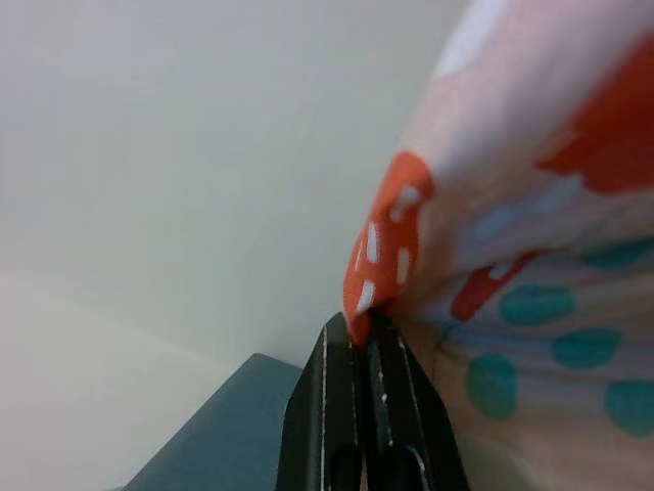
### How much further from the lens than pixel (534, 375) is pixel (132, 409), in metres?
0.645 metres

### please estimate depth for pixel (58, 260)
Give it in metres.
0.826 metres

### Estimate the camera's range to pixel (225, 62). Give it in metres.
0.760 metres

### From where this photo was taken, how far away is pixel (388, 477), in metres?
0.066 metres

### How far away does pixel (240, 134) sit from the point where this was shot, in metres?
0.774 metres

